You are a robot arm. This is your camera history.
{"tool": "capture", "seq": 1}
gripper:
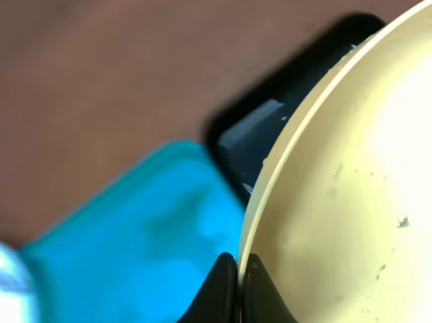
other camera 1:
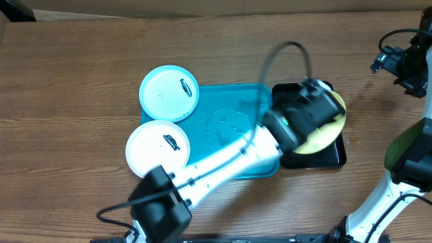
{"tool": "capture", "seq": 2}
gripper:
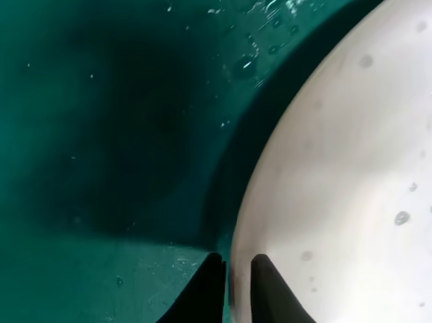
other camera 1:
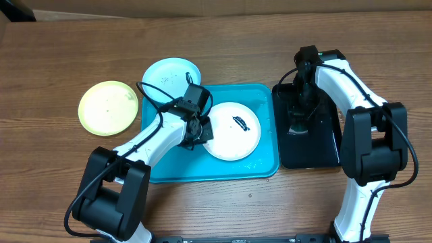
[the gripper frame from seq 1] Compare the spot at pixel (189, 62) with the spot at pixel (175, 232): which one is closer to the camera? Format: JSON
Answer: {"estimate": "spot at pixel (175, 232)"}
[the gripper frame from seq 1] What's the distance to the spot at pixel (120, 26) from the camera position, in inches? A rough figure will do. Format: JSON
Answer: {"estimate_in": 16}
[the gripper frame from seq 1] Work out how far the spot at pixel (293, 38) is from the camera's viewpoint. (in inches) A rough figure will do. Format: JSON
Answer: {"estimate_in": 12}
